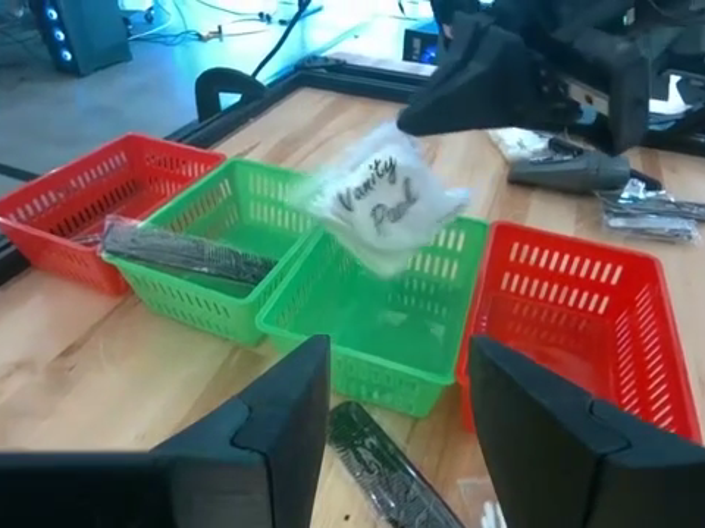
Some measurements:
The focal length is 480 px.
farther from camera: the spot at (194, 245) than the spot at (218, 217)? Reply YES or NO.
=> NO
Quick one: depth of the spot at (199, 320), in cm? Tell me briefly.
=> The depth at the spot at (199, 320) is 31.9 centimetres.
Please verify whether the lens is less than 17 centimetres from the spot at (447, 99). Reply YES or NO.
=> NO
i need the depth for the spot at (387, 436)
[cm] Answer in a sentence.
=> The spot at (387, 436) appears at a camera distance of 26.9 centimetres.
